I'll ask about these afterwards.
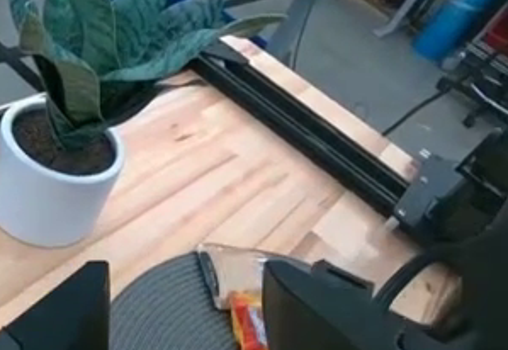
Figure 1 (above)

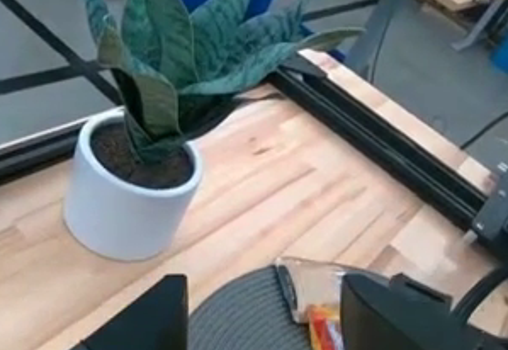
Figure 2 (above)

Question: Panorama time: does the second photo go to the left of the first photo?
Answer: yes

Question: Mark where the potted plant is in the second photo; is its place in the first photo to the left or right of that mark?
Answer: left

